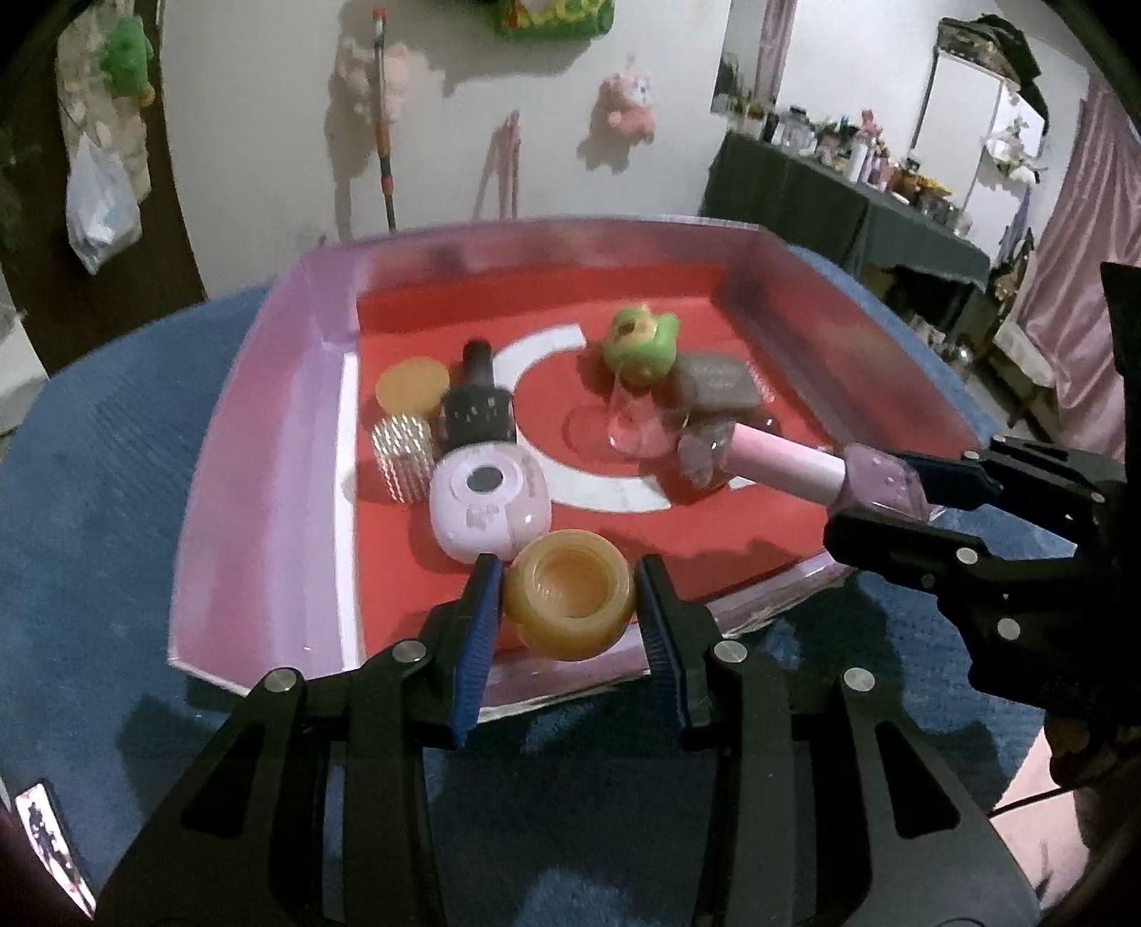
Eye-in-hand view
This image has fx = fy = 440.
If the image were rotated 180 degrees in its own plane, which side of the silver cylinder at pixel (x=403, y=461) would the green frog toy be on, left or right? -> Left
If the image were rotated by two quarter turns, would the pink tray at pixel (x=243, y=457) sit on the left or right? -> Right
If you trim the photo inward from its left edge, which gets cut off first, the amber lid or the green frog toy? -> The amber lid
